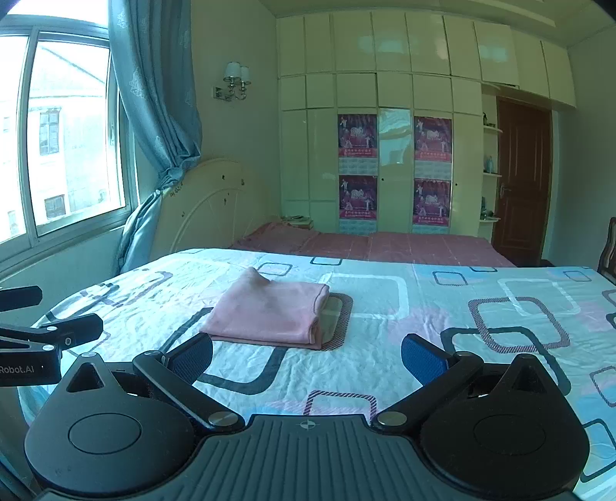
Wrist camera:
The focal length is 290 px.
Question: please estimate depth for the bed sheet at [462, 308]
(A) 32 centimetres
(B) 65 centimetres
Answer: B

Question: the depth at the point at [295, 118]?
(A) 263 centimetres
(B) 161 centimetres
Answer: A

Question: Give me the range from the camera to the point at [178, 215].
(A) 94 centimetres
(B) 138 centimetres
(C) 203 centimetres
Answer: B

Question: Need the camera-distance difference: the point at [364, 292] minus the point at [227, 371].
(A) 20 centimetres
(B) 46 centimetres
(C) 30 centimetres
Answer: C

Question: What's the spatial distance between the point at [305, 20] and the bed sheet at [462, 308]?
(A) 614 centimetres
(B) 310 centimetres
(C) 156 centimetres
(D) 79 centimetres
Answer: B

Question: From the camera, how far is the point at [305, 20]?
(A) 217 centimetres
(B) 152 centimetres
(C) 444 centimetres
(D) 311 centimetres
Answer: A

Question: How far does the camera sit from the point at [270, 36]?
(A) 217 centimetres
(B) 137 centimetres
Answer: A

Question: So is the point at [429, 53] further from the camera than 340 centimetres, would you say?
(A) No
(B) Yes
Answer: A

